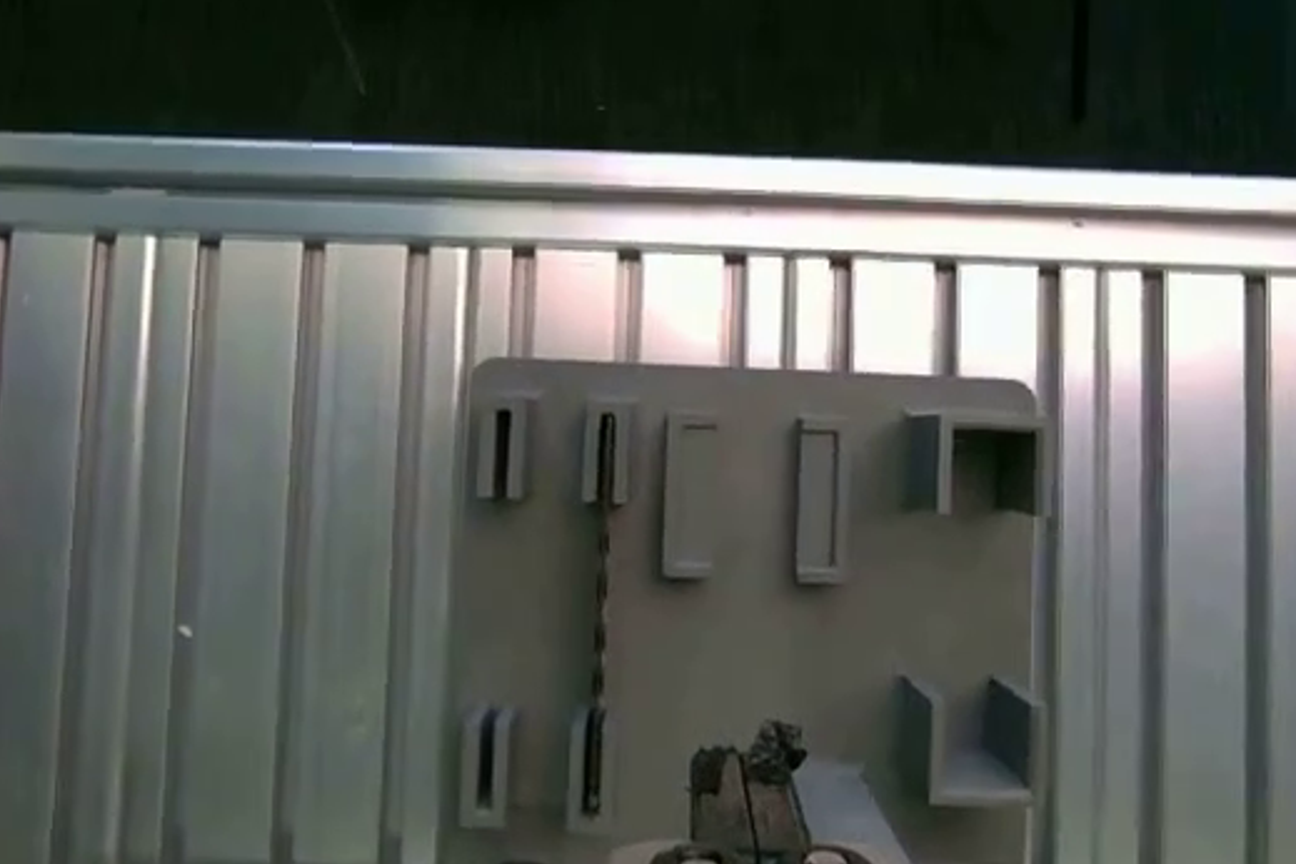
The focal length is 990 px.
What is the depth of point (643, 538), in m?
0.357
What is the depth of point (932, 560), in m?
0.359
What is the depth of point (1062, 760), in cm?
36.3
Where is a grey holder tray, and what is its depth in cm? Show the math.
Location: (817, 560)
Opposite edges: (452, 617), (1029, 641)
Size in pixels = sqrt((1029 - 452)**2 + (641 - 617)**2) = 577 px
Actual size ~ 20.9 cm
Distance = focal length * actual size / size in pixels = 990 * 20.9 / 577 = 35.9 cm
